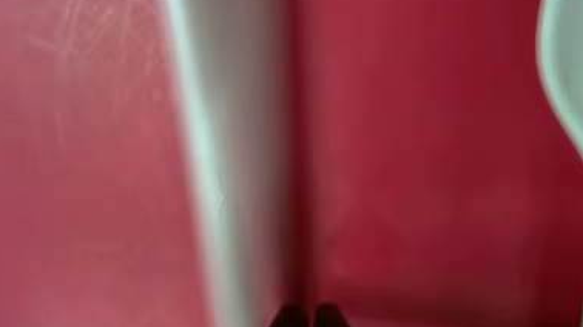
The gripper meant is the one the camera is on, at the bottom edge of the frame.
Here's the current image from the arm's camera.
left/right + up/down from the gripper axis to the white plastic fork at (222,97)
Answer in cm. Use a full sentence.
It's 2 centimeters to the left and 4 centimeters up in the gripper's frame.
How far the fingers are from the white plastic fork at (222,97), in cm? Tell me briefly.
Approximately 5 centimeters.
